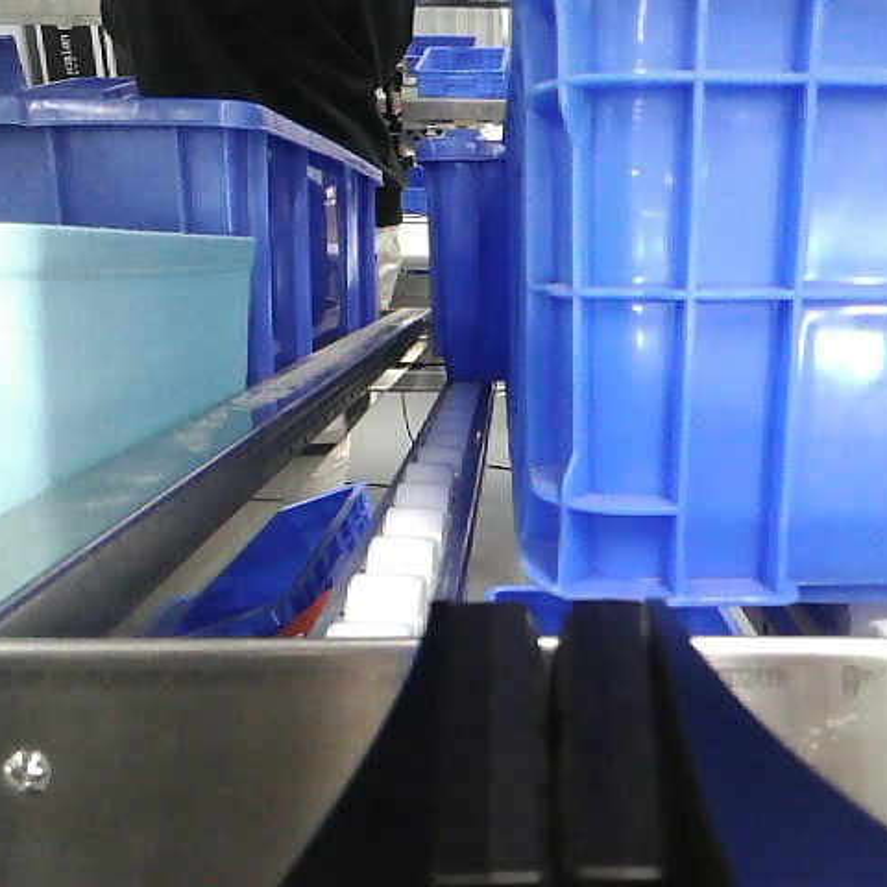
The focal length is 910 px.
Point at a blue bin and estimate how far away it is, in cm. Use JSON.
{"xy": [462, 165], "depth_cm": 60.9}
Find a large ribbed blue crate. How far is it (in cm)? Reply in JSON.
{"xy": [825, 364], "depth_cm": 23.6}
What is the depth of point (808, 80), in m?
0.21
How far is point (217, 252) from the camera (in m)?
0.42
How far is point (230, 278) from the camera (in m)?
0.45
